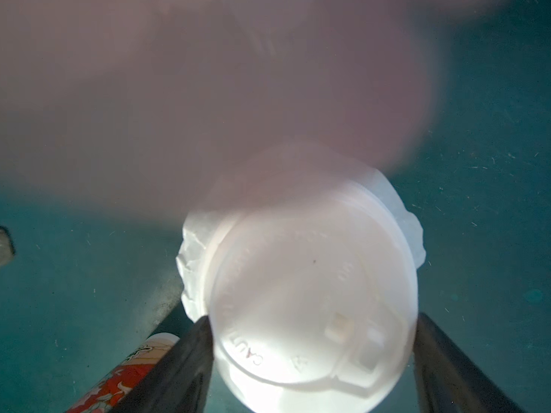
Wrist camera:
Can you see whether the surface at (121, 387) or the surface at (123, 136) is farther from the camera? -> surface at (123, 136)
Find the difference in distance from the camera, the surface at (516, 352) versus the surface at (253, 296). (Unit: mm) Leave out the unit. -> 178
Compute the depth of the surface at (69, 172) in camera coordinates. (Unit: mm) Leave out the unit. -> 312
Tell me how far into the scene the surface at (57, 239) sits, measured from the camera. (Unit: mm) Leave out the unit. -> 322
